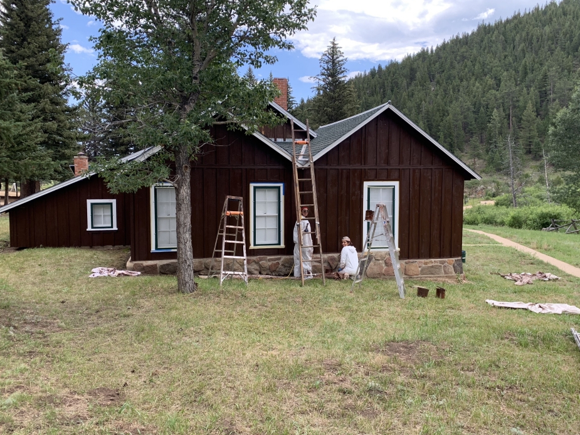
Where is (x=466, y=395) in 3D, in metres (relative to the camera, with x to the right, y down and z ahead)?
(2.08, 2.09, 5.18)

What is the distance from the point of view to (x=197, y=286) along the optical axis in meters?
10.5

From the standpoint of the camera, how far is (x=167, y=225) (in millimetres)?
12103

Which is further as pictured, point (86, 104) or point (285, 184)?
point (285, 184)

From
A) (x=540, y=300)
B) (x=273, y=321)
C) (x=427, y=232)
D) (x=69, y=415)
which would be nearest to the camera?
(x=69, y=415)

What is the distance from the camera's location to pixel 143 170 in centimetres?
964

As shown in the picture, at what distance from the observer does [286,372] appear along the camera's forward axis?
18.8ft

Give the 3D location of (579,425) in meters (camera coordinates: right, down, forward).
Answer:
(3.05, 2.20, 4.64)

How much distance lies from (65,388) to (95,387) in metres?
0.31

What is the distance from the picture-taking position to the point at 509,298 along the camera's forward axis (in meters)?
11.3

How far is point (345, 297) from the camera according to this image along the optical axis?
10.2 m

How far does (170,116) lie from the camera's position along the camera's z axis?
8.70m

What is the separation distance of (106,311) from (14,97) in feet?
22.1

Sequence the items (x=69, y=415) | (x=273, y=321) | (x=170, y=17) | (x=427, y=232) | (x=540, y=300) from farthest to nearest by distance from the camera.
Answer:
1. (x=427, y=232)
2. (x=540, y=300)
3. (x=170, y=17)
4. (x=273, y=321)
5. (x=69, y=415)

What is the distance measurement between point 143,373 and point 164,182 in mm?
6947

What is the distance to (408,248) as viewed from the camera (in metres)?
13.4

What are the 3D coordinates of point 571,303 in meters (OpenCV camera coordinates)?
(7.05, 2.14, 10.95)

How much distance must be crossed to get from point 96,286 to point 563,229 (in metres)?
30.2

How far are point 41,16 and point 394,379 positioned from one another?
27.0 m

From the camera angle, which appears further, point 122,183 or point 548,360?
point 122,183

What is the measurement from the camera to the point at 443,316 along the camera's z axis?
28.7ft

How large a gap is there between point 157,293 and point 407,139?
27.3ft

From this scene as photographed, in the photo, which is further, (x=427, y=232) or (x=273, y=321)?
(x=427, y=232)
